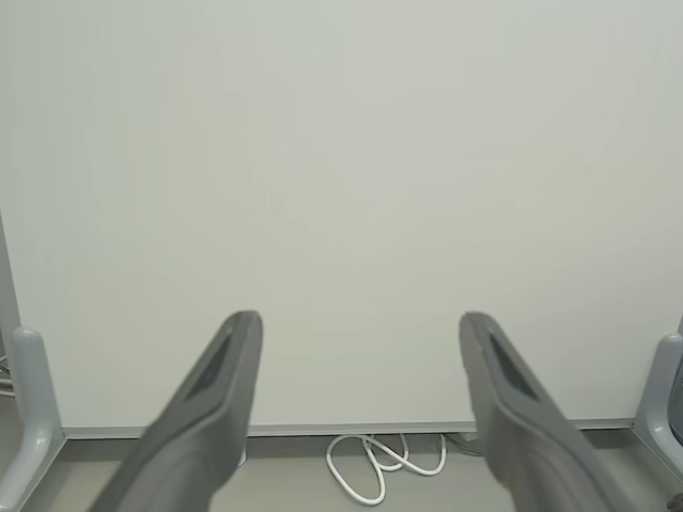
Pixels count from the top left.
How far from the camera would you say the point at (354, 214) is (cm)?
69.4cm
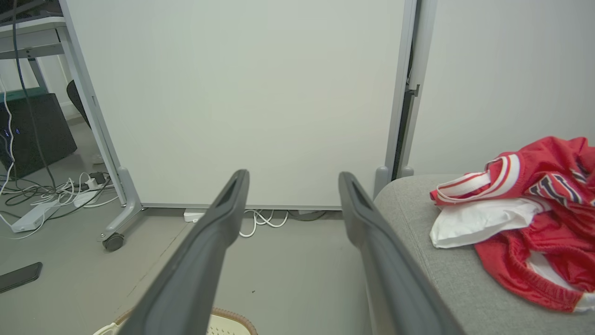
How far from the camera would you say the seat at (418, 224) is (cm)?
35.4cm
